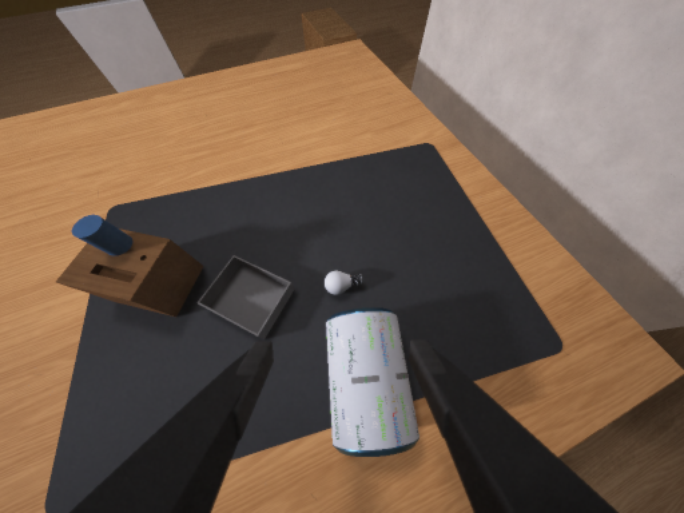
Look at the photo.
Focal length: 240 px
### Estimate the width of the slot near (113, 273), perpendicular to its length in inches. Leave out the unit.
0.4

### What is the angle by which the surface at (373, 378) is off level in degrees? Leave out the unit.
1

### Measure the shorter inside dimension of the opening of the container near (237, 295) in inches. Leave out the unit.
2.6

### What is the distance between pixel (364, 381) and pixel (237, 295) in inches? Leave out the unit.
7.6

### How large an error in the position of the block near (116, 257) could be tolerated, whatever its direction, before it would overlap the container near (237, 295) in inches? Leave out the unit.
1.3

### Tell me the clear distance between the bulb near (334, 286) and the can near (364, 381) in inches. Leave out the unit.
1.3

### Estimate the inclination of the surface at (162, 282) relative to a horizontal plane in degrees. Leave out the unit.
90

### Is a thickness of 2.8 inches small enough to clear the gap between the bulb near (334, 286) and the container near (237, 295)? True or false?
False

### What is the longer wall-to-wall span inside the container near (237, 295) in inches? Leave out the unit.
3.2

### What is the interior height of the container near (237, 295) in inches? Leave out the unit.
0.9

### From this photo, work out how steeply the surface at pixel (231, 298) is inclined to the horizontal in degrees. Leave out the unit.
0

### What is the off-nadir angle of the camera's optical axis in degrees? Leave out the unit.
27

